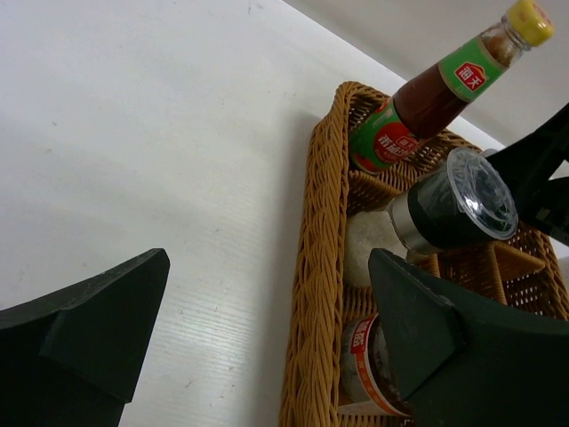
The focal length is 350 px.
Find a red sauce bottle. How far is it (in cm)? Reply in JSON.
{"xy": [429, 101], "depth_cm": 27.8}
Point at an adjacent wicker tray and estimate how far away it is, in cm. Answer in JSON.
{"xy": [516, 273], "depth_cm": 38.0}
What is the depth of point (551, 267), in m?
0.371
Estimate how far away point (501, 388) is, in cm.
6.2
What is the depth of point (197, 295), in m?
0.243
